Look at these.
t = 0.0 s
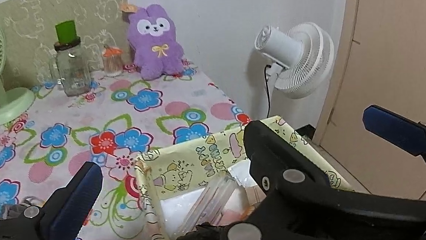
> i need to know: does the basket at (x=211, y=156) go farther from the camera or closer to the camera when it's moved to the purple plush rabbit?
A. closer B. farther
B
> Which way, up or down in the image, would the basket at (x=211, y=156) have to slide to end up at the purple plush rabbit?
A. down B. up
B
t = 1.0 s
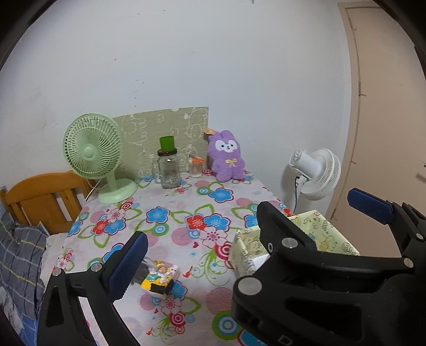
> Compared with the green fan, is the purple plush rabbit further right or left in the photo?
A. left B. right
B
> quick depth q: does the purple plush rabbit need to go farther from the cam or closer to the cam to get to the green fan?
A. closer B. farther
A
